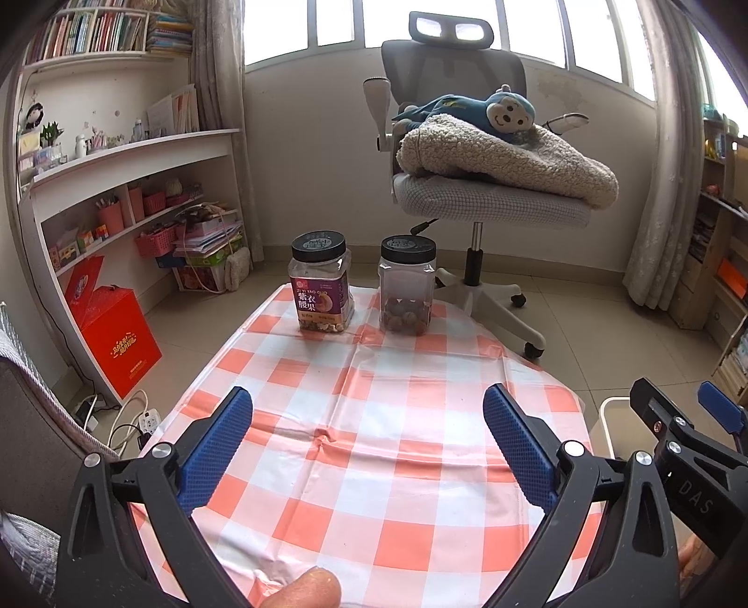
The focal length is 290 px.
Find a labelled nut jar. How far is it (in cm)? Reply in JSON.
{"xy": [321, 285], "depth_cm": 48.5}
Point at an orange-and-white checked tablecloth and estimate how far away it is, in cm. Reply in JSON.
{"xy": [374, 421], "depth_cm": 37.3}
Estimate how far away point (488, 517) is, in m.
0.24
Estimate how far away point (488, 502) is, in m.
0.26
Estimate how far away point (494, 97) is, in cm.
47.0
